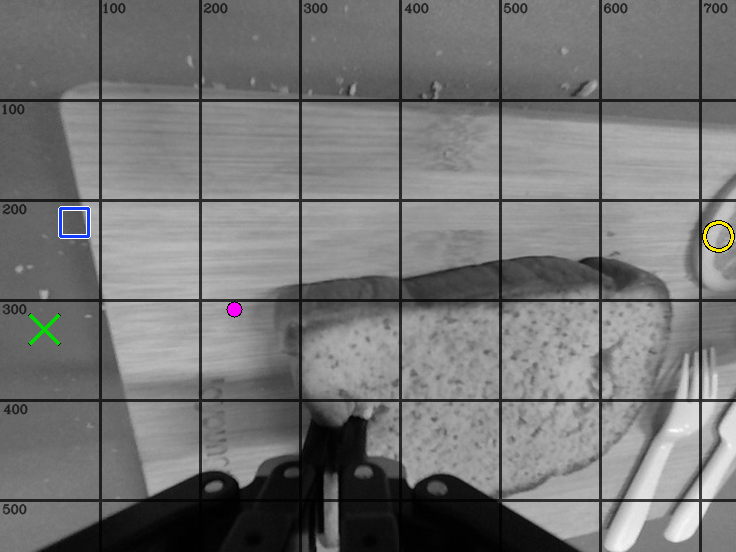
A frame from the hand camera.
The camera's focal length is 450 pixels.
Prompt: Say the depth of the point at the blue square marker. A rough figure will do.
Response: I'd estimate 13 cm.

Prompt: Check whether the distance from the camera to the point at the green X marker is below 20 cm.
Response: Yes

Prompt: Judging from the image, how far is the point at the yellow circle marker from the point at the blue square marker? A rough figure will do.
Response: Approximately 22 cm.

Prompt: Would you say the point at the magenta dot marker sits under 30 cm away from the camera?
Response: Yes

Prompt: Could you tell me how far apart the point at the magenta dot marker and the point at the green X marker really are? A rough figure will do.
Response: 6 cm or so.

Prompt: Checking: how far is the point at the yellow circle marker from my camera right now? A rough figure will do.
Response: 17 cm.

